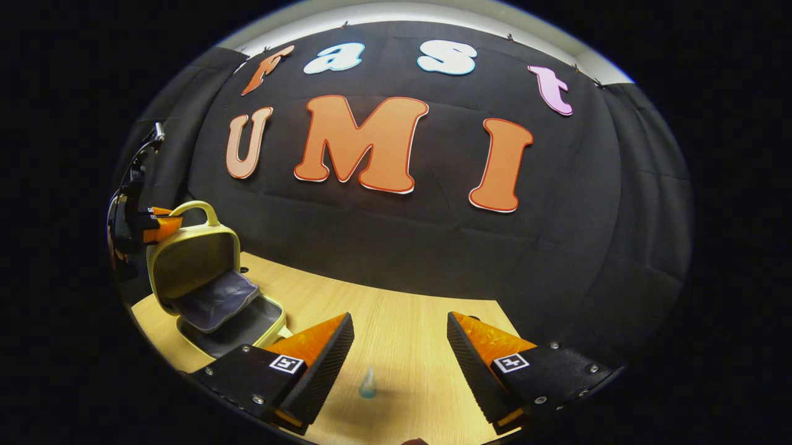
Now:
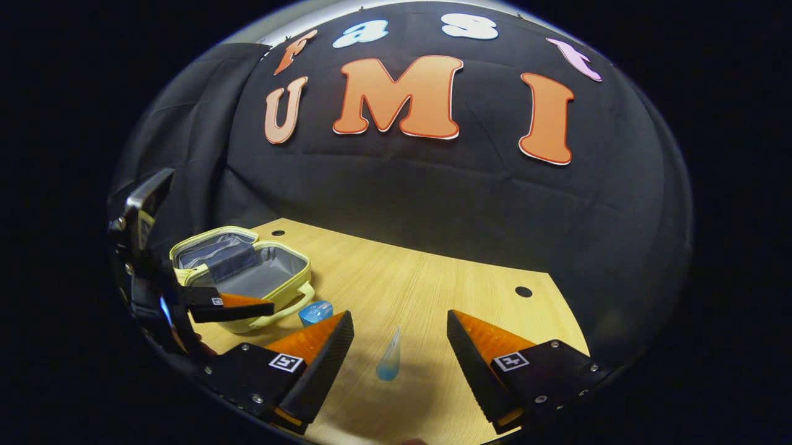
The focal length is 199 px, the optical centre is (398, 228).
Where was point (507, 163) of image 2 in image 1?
[457, 214]
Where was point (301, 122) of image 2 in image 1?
[263, 158]
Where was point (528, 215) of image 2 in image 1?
[474, 256]
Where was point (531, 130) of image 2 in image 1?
[482, 182]
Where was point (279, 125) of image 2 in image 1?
[242, 158]
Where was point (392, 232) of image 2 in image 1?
[351, 272]
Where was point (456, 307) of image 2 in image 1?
[413, 339]
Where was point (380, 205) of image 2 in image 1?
[338, 248]
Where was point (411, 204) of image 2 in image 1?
[368, 248]
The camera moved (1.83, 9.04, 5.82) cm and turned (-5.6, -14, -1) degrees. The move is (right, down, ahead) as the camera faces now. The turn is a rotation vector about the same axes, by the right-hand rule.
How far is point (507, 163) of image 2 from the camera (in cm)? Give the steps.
Same point in image 1: (457, 214)
Lens distortion: too large to triangulate
Depth ≈ 41.3 cm
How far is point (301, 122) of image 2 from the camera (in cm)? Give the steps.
Same point in image 1: (263, 158)
Lens distortion: too large to triangulate
Depth ≈ 54.4 cm
